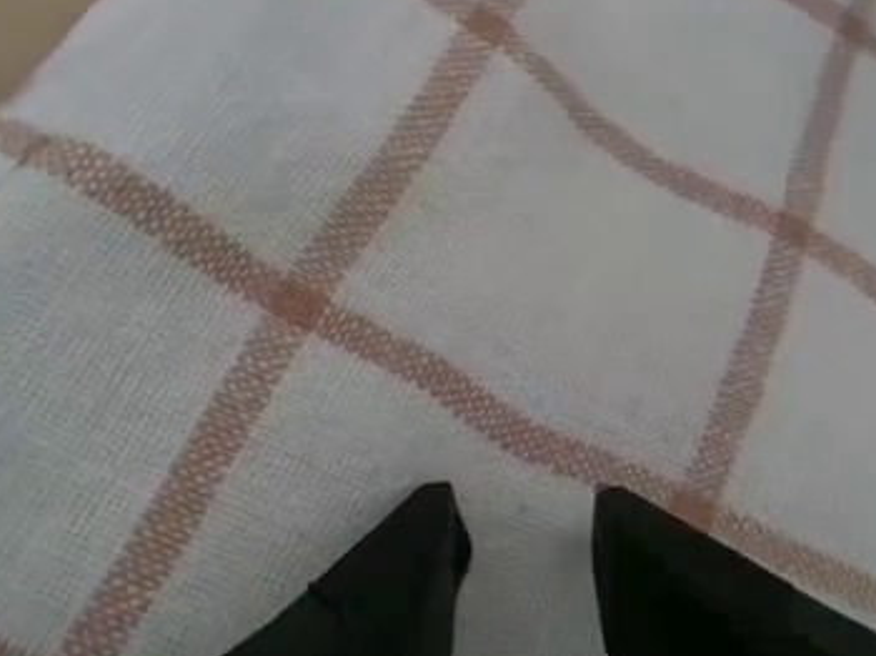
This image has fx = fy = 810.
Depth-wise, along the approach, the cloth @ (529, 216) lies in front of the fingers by 1.4 in.
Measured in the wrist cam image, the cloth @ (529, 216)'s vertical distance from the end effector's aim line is 1.5 in up.
